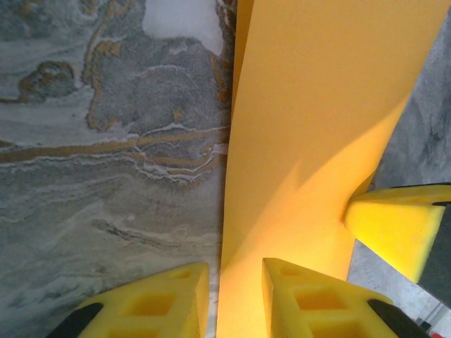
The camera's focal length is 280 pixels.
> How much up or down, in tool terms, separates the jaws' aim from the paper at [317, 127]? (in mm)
41 up
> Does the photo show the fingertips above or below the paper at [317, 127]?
below
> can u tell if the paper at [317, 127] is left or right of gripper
right
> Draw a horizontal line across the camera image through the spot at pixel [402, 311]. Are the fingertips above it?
yes
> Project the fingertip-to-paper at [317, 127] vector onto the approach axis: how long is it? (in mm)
34
